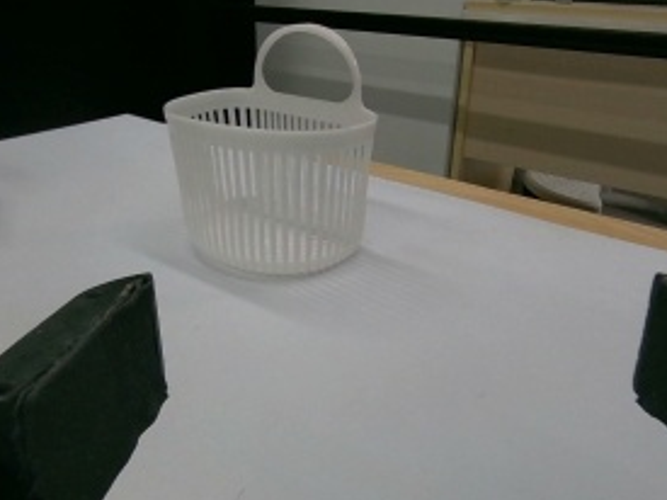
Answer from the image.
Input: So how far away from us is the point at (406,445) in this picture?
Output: 21.7 centimeters
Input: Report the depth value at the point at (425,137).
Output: 159.3 centimeters
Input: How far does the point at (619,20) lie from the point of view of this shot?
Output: 119.0 centimeters
